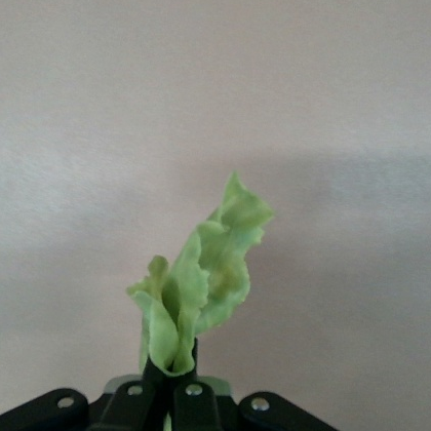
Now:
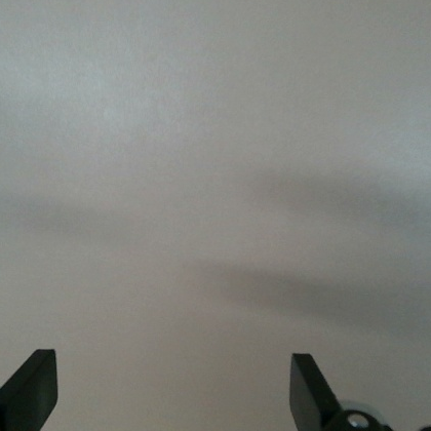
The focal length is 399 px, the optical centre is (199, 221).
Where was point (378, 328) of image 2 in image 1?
out of view
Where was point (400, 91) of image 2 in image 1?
[303, 230]
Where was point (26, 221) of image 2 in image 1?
out of view
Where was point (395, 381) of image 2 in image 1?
out of view
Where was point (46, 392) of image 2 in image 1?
on the gripper
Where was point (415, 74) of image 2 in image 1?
[314, 207]
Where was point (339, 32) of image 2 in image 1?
[213, 178]
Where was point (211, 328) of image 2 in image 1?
out of view
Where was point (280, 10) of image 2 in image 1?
[137, 167]
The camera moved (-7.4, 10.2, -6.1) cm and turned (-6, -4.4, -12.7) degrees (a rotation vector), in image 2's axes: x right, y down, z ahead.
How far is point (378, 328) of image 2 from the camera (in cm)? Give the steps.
In image 1: out of view, so can't triangulate
Depth ~ 36.0 cm
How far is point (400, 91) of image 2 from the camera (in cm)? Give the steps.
In image 1: (303, 230)
Lens distortion: small
With the camera's turn undone = (303, 230) rotated by (6, 4.4, 12.7) degrees = (336, 215)
Disparity in y = 215 - 91 = 124 px
Pixels from centre = 215 - 221 = -6 px
Depth = (focal length * move down - pixels from centre * move ahead) / disparity = (399 * 10.2 - (-6) * (-6.1)) / 124 = (4069.8 - 36.6) / 124 = 4033.2 / 124 = 32.5 cm
